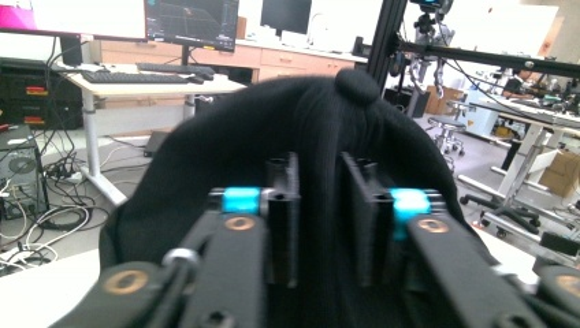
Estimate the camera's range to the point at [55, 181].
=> 1.62 m.
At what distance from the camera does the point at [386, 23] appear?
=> 1.29 m.
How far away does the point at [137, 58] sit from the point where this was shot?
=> 2.18 m.
